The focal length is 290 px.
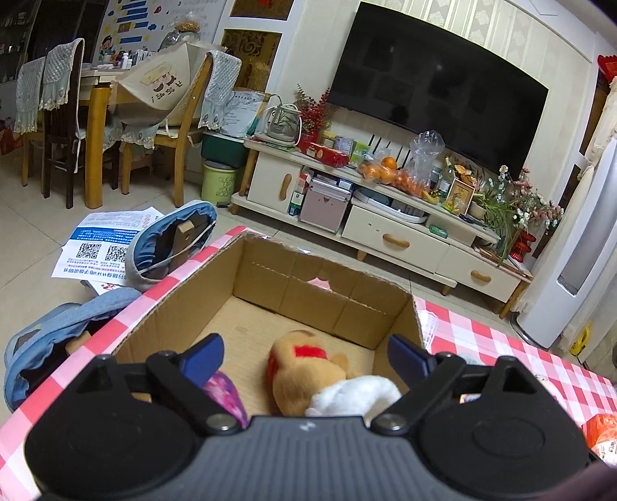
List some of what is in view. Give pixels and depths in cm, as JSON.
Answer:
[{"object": "box", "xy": [323, 293], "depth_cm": 32.4}]

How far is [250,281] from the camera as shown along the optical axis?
338mm

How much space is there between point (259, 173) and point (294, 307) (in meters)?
1.14

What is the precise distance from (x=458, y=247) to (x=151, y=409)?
55.75 inches

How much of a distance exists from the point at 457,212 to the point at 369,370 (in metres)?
1.20

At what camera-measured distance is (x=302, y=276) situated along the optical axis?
0.32m

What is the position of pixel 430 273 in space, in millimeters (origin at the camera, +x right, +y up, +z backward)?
(606, -18, -1322)

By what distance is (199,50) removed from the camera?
3.010 feet

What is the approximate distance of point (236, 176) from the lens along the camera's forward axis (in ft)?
4.72

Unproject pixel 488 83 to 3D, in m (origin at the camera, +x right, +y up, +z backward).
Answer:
(0.924, 0.950, -1.015)

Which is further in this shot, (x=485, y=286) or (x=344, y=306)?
(x=485, y=286)

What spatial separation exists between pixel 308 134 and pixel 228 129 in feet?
1.46

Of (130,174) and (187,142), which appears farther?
(130,174)

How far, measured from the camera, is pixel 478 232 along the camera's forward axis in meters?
1.20

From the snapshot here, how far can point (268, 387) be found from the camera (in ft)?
0.85

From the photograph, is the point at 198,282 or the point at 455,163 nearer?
the point at 198,282

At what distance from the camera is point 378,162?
123.8 centimetres

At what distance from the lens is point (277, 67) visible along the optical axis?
1284 mm
